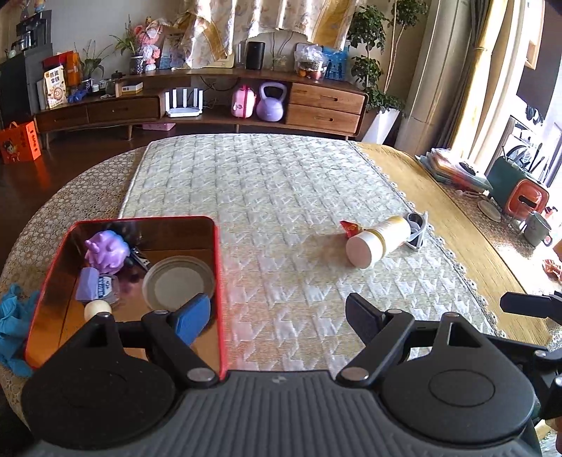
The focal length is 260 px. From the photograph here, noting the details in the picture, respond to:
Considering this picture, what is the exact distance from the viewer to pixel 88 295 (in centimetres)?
21.1

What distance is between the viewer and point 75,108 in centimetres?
129.2

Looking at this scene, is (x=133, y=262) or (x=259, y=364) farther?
(x=133, y=262)

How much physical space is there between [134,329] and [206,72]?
5.813ft

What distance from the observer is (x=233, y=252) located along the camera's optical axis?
0.33 m

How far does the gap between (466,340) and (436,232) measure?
1.427ft

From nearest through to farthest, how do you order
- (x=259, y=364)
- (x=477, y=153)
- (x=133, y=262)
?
(x=259, y=364)
(x=133, y=262)
(x=477, y=153)

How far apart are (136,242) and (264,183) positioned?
0.25 m

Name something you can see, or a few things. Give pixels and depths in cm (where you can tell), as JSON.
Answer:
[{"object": "white cap", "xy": [378, 241], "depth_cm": 32.1}, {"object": "orange-green appliance", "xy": [520, 192]}, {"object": "purple packet", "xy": [92, 289], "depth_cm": 21.8}, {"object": "red tin box", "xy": [220, 281]}, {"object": "round tin", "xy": [177, 283], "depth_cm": 25.1}, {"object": "small red wrapper", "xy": [348, 229], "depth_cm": 36.5}]

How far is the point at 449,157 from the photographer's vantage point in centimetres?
62.9

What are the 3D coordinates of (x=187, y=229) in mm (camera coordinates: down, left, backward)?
(-6, 102, -285)

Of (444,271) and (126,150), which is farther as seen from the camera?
(126,150)

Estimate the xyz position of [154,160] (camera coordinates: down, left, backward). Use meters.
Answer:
(-0.145, 0.245, -0.465)

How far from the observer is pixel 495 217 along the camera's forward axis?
520 mm

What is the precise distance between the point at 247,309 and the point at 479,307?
0.34 meters

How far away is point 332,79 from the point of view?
1.67m

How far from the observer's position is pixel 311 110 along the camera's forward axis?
1570mm

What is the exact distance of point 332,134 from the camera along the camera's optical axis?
1.73 m
